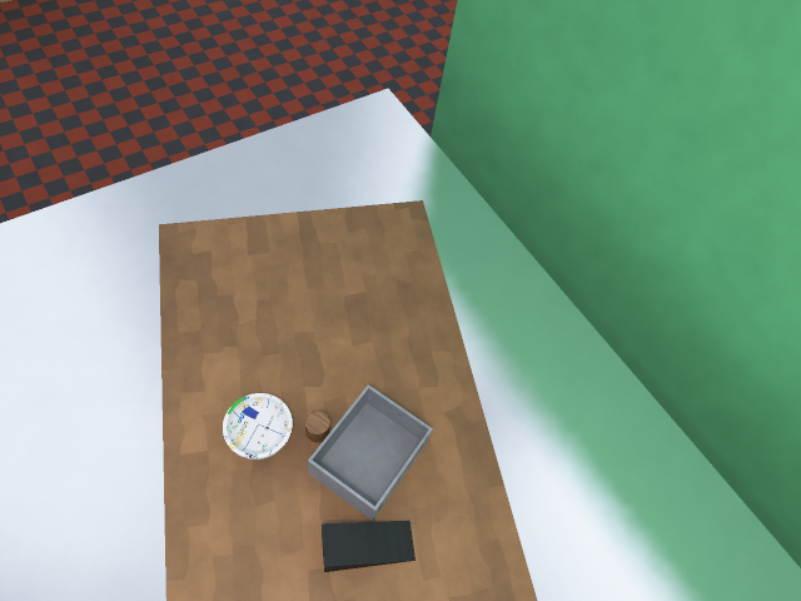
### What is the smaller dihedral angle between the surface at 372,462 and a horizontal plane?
Roughly 0 deg.

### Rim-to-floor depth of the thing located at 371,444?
Roughly 2 inches.

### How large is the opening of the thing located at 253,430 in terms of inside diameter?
Roughly 3 inches.

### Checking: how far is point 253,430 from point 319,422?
Roughly 3 inches.

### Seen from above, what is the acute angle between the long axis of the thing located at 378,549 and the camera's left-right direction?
Roughly 8 deg.

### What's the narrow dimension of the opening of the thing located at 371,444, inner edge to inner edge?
Roughly 3 inches.

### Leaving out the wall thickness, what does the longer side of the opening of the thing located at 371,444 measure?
Roughly 4 inches.

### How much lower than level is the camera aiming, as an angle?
Roughly 58 deg.

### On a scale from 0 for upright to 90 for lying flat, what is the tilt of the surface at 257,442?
Roughly 90 deg.

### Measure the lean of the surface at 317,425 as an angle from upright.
Roughly 89 deg.

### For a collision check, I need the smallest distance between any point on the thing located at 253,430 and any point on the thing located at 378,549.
Roughly 4 inches.

